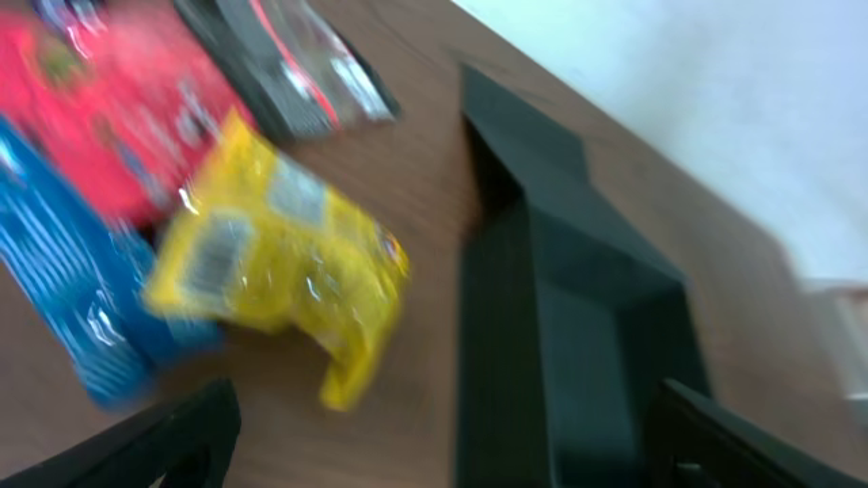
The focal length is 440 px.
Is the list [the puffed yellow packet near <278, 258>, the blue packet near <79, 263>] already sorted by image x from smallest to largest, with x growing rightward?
no
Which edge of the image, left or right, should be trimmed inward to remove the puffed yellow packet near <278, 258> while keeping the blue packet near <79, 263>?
right
